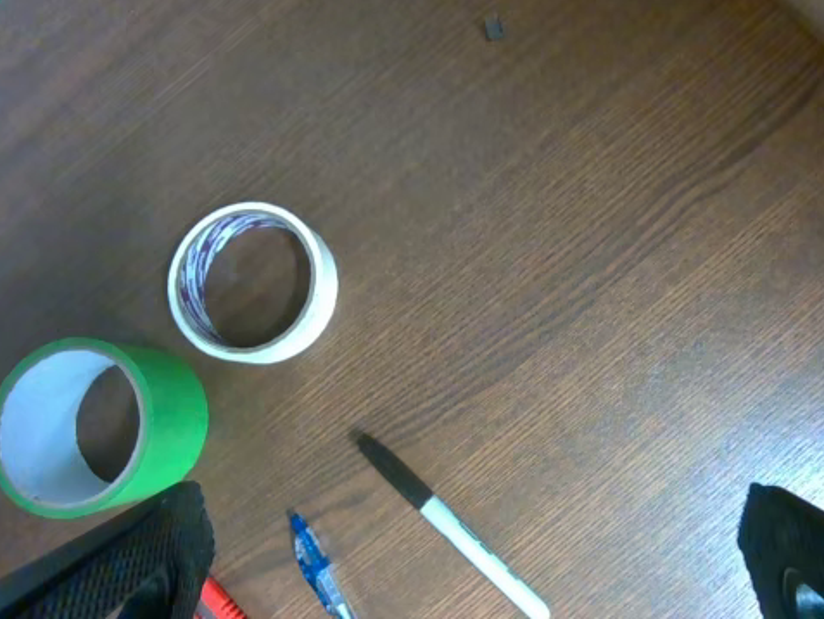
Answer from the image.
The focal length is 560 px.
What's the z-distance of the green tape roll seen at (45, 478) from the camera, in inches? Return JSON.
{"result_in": 12}

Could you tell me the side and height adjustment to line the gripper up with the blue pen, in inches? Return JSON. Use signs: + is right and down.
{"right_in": -4, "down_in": 7}

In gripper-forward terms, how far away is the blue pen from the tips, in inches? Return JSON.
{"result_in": 6}

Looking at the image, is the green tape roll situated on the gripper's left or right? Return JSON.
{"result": "left"}

